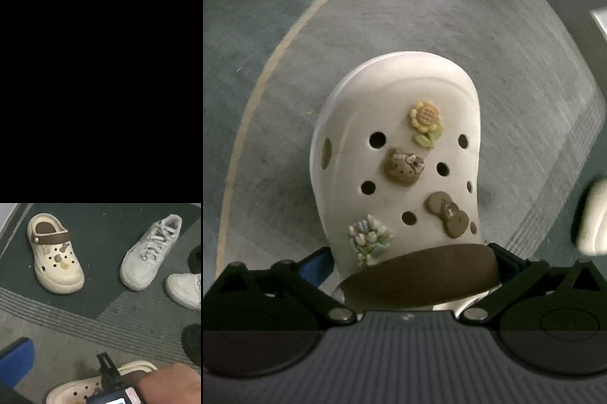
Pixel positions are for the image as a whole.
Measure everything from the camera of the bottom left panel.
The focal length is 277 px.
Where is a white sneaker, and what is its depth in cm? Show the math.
Location: (151, 252)
Edge pixels: (136, 242), (165, 258)
Size in the image = sqrt((165 - 136)^2 + (258 - 242)^2) = 33 px
True size ≈ 9.3 cm
Depth = focal length * true size / size in the image = 277 * 9.3 / 33 = 78.1 cm
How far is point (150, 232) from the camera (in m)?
0.784
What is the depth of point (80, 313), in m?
0.666
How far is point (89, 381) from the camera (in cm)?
52.5
